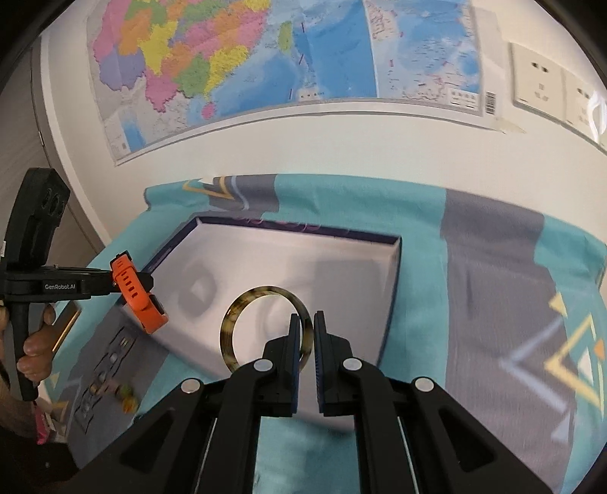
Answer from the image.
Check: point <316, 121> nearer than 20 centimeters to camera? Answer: No.
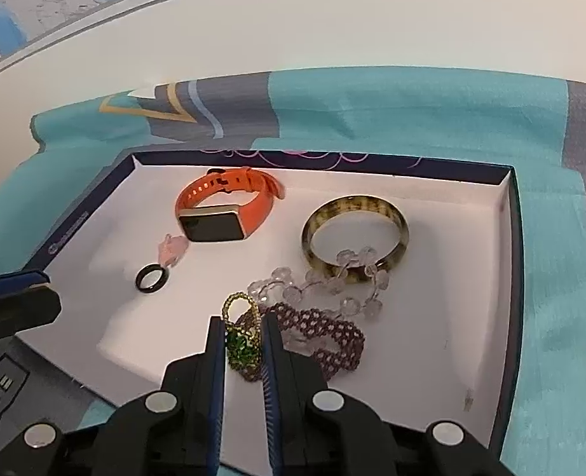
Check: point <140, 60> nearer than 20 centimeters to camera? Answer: No.
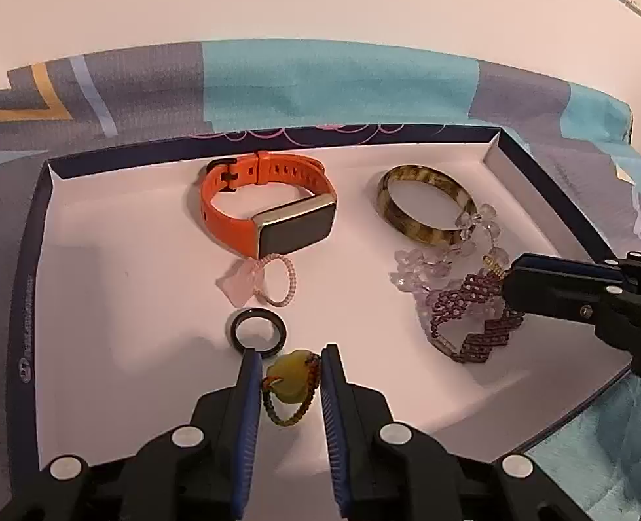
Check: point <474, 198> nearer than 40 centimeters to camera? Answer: Yes.
